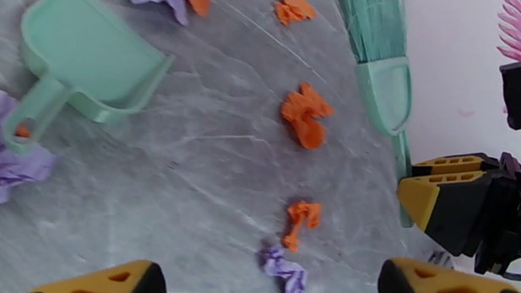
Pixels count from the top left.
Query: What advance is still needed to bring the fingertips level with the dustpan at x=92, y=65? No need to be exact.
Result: 9 inches
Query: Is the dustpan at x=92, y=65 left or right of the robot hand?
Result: left
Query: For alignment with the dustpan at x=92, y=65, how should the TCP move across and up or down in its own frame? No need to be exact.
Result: left 7 inches and down 1 inch
